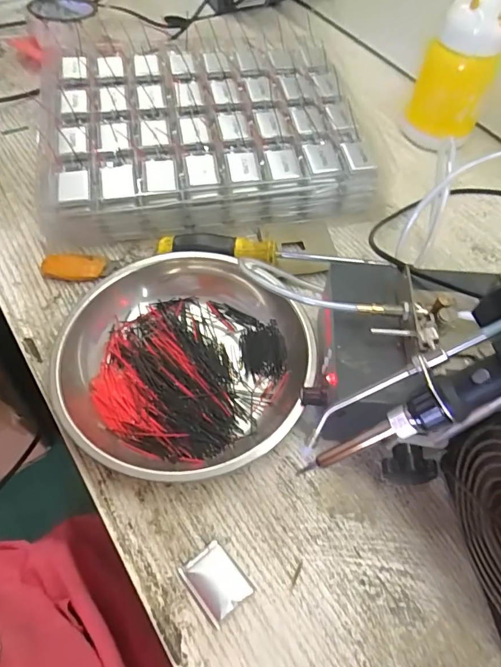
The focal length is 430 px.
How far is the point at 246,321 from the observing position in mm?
370

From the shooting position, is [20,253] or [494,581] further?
[20,253]

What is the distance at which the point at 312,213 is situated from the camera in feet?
1.402

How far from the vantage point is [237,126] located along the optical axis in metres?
0.435

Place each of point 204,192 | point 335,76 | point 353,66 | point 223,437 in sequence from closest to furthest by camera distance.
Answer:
point 223,437, point 204,192, point 335,76, point 353,66

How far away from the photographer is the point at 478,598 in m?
0.256

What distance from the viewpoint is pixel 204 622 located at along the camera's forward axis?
25.3cm

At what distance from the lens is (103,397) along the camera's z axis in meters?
0.325

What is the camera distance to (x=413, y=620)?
252 mm

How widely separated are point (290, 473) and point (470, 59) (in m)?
0.439

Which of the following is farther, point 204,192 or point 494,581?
point 204,192

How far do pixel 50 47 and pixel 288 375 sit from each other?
1.723 feet

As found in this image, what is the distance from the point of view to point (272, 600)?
0.848 feet

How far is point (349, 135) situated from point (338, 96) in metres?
0.057

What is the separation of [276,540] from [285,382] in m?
0.115

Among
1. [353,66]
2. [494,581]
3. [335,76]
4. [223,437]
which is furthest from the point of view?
[353,66]

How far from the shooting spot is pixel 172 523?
11.17 inches

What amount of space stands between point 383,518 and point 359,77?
559 mm

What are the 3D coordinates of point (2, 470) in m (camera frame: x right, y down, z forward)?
(-0.536, 0.298, 0.939)

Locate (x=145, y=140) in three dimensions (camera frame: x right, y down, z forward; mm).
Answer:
(-98, -180, 419)

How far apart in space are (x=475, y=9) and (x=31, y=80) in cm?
50.0

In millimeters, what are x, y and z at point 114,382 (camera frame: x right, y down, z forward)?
(-104, 38, 333)
